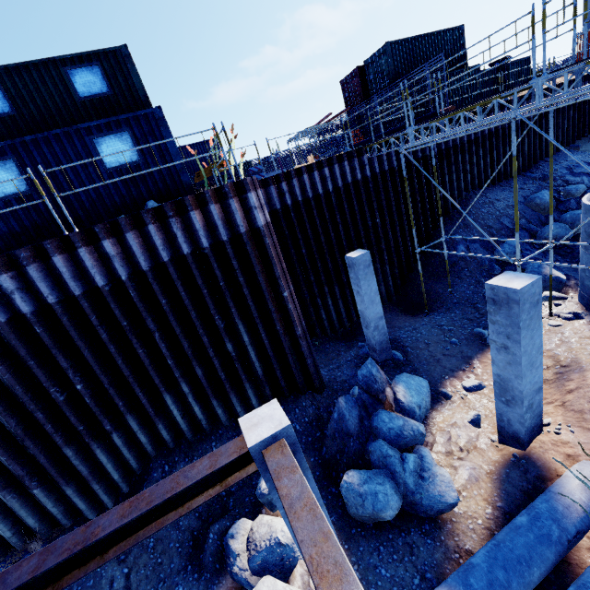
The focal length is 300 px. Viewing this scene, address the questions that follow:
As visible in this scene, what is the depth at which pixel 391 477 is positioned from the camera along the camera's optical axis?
21.4 ft

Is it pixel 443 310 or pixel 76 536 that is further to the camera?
pixel 443 310

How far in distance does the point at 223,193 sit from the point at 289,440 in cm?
586

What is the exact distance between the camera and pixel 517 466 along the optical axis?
6215mm

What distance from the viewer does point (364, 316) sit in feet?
34.6

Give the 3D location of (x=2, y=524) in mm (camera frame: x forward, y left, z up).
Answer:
(7043, 6988, -5469)

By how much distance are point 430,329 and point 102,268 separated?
11623 mm

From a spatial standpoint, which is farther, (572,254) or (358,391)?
(572,254)

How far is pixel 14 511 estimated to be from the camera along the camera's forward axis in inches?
282

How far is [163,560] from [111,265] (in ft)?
22.6

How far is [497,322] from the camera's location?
566cm

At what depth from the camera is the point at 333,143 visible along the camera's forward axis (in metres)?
19.6

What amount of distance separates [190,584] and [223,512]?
4.73ft

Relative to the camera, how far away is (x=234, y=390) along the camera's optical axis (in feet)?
28.3

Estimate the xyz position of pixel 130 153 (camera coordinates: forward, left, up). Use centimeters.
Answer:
(841, 469, 404)

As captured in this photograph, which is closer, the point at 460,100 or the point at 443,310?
the point at 443,310

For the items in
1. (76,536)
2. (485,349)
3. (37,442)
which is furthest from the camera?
(485,349)

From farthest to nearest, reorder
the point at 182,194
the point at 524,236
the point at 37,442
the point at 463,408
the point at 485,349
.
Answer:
the point at 524,236 → the point at 485,349 → the point at 182,194 → the point at 463,408 → the point at 37,442

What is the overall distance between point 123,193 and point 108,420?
6.24 m

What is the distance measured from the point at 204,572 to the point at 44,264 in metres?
7.51

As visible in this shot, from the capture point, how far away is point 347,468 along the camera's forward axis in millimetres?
7461

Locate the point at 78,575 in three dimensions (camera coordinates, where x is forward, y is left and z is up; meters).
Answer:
(3.38, 2.47, -3.21)

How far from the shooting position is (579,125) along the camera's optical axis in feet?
58.5
